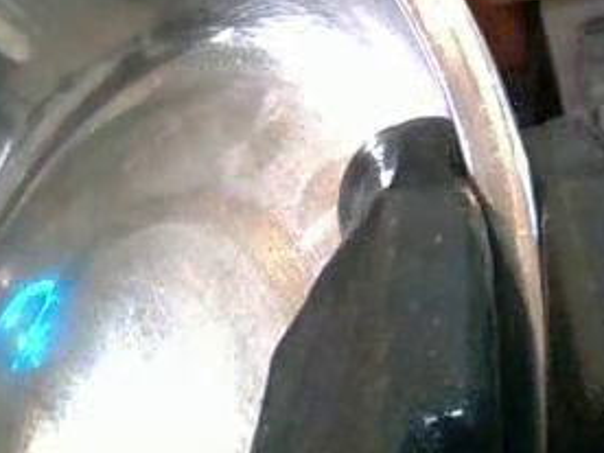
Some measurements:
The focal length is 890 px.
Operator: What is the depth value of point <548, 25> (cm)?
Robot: I'd say 114.2 cm.
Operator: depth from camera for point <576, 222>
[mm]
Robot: Looks like 73 mm.
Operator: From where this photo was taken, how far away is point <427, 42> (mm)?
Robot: Estimated at 88 mm.
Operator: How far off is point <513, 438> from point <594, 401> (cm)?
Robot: Somewhere around 1.1 cm.
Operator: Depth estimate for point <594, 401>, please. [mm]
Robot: I'd say 60 mm.
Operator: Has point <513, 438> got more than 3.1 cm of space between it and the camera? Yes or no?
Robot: yes
